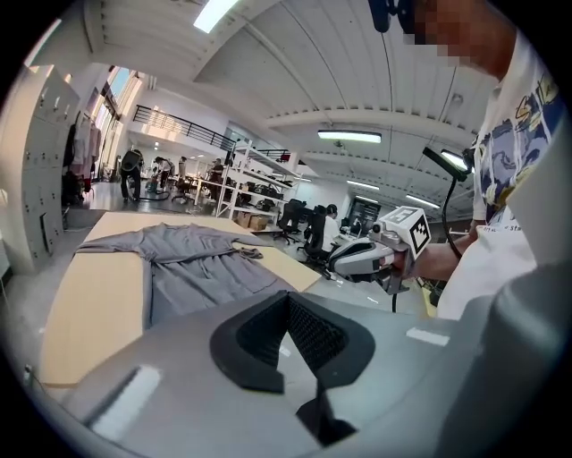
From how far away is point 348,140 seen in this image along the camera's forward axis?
8.898 ft

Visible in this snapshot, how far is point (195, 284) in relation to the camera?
33.6 cm

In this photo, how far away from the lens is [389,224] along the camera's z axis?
216 mm

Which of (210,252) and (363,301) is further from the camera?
(363,301)

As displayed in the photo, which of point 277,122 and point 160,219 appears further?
point 277,122

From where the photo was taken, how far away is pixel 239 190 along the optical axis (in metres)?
2.504

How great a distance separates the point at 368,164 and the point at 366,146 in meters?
0.764

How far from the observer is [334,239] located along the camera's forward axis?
228.9cm

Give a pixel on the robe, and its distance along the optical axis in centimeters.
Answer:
(193,260), 45.7 centimeters

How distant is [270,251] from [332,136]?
2.525 m

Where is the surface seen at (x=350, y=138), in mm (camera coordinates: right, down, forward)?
(1181, -1582, 2007)

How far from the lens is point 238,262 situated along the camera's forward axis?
1.812 feet

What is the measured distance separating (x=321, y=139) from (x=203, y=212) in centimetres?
356.2

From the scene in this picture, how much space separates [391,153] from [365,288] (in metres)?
3.040

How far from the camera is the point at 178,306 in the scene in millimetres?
254

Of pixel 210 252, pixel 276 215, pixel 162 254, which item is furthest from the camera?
pixel 276 215

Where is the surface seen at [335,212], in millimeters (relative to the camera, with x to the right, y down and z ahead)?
(871, -247, 2209)

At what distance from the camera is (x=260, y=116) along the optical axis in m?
2.650
